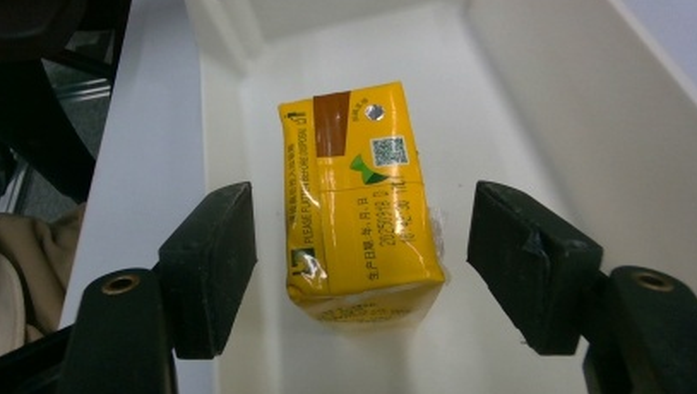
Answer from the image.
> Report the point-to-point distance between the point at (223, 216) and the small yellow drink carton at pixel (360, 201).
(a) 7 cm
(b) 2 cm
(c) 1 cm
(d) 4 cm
d
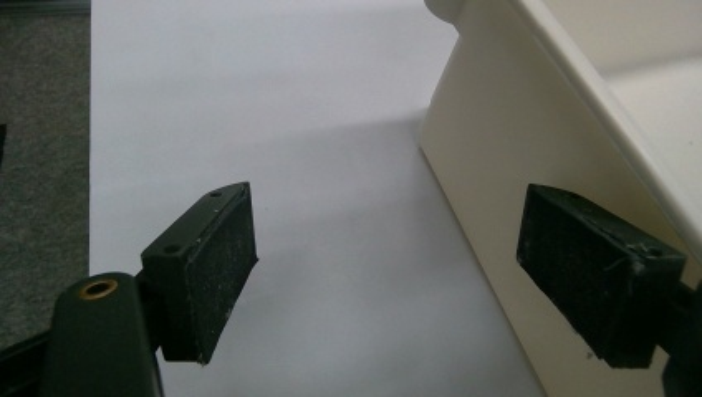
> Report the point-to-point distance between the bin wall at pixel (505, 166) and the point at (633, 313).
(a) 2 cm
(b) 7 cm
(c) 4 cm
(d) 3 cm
b
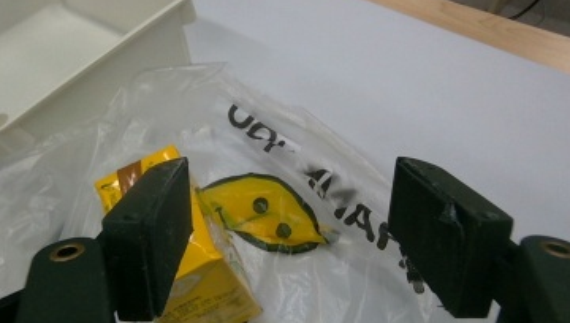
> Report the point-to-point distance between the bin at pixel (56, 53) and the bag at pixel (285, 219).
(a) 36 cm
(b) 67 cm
a
